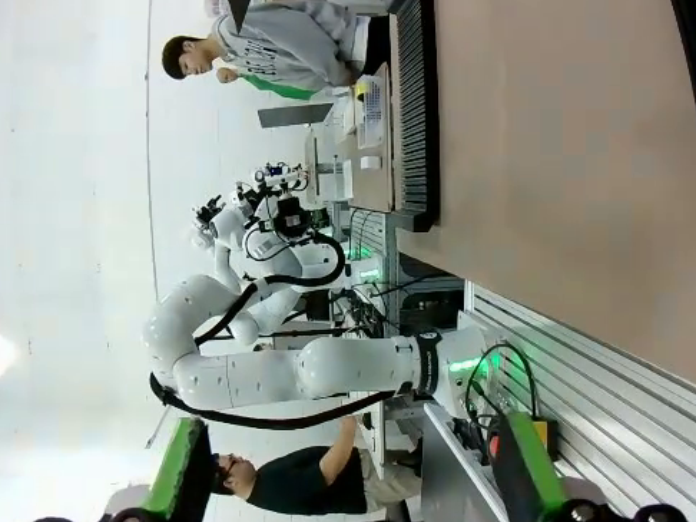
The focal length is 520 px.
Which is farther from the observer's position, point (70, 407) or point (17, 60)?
point (70, 407)

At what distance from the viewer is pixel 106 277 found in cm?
511.8

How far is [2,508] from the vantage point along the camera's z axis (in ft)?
10.855

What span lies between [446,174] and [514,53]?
305mm

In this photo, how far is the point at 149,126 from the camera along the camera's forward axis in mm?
4999

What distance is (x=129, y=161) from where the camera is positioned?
16.429ft

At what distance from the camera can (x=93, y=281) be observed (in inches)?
200.24

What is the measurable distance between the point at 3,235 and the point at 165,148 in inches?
81.50

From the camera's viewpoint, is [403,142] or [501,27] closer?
[501,27]

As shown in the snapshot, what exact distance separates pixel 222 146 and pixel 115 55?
1.576 m

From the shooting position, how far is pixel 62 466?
405.2 centimetres

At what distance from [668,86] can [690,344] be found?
19.0 centimetres

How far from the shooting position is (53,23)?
453.3cm

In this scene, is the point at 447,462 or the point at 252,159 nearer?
the point at 447,462

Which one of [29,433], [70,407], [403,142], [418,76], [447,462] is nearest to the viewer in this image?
[418,76]

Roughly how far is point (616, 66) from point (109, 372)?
583.4 centimetres

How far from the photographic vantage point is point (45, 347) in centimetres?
501.8

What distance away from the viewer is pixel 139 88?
16.111 feet

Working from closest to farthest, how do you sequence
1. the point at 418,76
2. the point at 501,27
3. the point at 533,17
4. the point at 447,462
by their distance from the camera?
the point at 533,17 < the point at 501,27 < the point at 418,76 < the point at 447,462

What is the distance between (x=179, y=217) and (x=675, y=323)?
532.7 cm

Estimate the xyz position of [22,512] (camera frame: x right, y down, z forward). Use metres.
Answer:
(-2.726, 2.082, 3.325)

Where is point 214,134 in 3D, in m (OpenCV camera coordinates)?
(-1.401, -1.342, 5.187)

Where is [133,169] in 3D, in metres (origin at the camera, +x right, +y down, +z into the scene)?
(-2.237, -0.969, 5.029)
